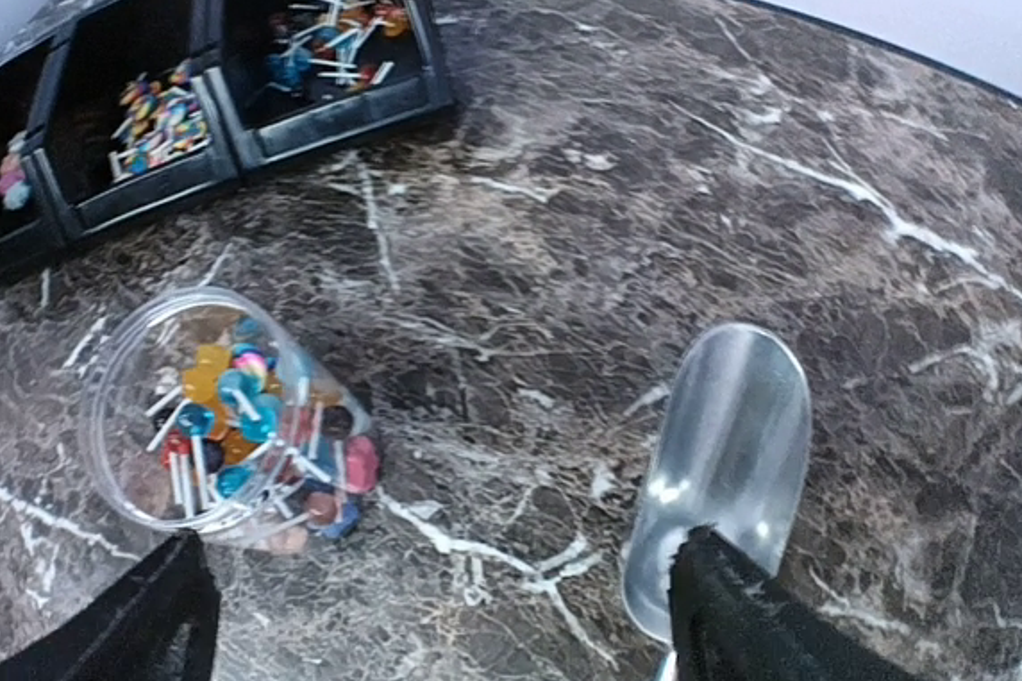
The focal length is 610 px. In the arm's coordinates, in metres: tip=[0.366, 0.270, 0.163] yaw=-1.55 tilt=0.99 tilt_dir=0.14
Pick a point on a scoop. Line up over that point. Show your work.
Scoop: pixel (749, 467)
Spot straight below the gripper: (509, 579)
Gap right in the picture ≈ 0.084 m
Gap up in the picture ≈ 0.027 m
Picture right, in the arm's axes = (cos(yaw), sin(yaw)) = (cos(-1.55), sin(-1.55)) = (0.021, -1.000)
Picture up, in the arm's axes = (-sin(yaw), cos(yaw)) = (1.000, 0.021)
Move = gap right × picture right + gap up × picture up = 0.084 × (0.021, -1.000) + 0.027 × (1.000, 0.021) = (0.029, -0.083) m
Target = tip + move = (0.366, 0.270) + (0.029, -0.083) = (0.395, 0.187) m
Distance to move = √(0.029² + (-0.083)²) = 0.088 m
Lined up to begin with (within 0.02 m)? 0.088 ≥ 0.02, so no
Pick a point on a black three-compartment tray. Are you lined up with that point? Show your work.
Black three-compartment tray: pixel (204, 15)
Spot straight below the gripper: (509, 579)
Gap right in the picture ≈ -0.154 m
Gap up in the picture ≈ 0.282 m
Picture right, in the arm's axes = (cos(yaw), sin(yaw)) = (cos(-1.55), sin(-1.55)) = (0.021, -1.000)
Picture up, in the arm's axes = (-sin(yaw), cos(yaw)) = (1.000, 0.021)
Move = gap right × picture right + gap up × picture up = -0.154 × (0.021, -1.000) + 0.282 × (1.000, 0.021) = (0.279, 0.160) m
Target = tip + move = (0.366, 0.270) + (0.279, 0.160) = (0.645, 0.430) m
Distance to move = √(0.279² + 0.160²) = 0.322 m
Lined up (within 0.02 m)? 0.322 ≥ 0.02, so no
